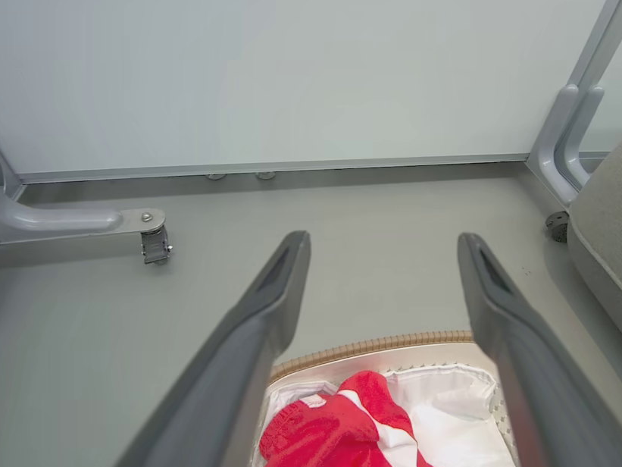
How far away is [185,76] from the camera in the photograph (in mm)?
549

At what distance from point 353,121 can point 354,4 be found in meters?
0.182

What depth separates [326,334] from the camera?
0.533 m

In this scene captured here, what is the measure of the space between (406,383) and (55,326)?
469 millimetres

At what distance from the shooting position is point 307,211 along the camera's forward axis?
2.303 ft

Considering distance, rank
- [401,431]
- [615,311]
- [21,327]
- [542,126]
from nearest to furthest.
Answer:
[401,431]
[615,311]
[21,327]
[542,126]

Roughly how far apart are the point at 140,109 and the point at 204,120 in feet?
0.286

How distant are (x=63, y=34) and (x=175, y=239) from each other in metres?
0.315

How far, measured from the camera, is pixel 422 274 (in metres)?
0.605

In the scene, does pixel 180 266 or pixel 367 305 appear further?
pixel 180 266

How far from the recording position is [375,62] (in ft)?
1.834

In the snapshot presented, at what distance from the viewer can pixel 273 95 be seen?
583 millimetres

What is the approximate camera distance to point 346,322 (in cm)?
54.6

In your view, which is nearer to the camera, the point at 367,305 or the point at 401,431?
the point at 401,431

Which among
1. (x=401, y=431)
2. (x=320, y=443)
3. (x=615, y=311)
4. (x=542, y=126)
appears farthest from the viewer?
(x=542, y=126)

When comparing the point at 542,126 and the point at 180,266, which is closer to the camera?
the point at 180,266

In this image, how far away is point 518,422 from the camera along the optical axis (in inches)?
2.46

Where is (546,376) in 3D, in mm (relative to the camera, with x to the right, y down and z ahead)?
(41, 25, 59)

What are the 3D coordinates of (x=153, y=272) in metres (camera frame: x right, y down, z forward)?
(-0.235, 0.059, 0.607)

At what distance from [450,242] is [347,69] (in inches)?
13.67

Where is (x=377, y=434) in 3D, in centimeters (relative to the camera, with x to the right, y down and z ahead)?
(5.7, 17.2, 31.5)

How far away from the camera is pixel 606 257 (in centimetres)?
46.5

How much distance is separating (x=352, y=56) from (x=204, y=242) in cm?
38.0
